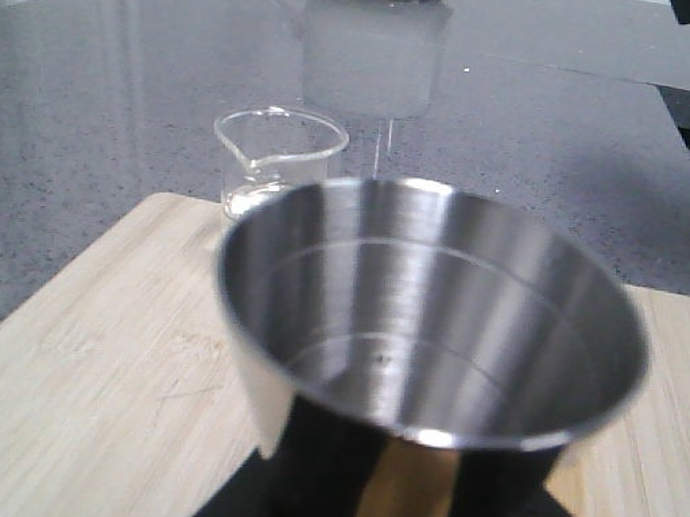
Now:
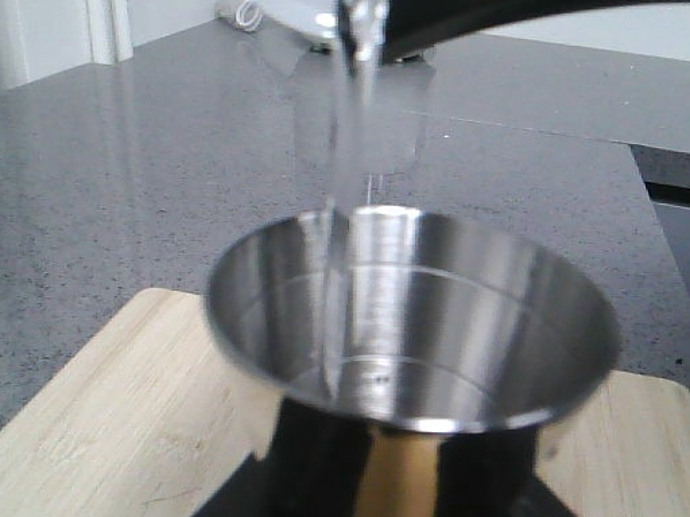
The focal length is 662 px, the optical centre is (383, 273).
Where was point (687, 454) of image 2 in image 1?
out of view
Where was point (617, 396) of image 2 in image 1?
[662, 314]
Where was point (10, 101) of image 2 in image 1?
[9, 16]
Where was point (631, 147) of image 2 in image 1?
[659, 88]
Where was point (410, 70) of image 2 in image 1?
[426, 7]
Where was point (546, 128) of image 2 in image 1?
[570, 66]
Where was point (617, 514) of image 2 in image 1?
[671, 429]
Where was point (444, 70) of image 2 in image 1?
[462, 8]
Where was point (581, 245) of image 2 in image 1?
[612, 177]
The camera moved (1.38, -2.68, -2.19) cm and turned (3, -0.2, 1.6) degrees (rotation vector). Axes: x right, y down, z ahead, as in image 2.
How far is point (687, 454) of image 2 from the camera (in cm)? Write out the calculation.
Match in image 1: out of view, so can't triangulate
Estimated depth ≈ 27.7 cm
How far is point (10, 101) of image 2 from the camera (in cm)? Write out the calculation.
Match in image 1: (9, 16)
Lens distortion: small
Corrected for the turn = (9, 16) rotated by (-3, 0.2, -1.6) degrees = (12, 66)
Shift in y = 66 - 101 = -35 px
Pixels from centre = 66 - 273 = -207 px
Depth = (focal length × move down - pixels from centre × move ahead) / shift = (662 × (-2.68) - (-207) × (-2.19)) / (-35) = (-1774.16 - 453.33) / (-35) = -2227.49 / (-35) = 63.6 cm
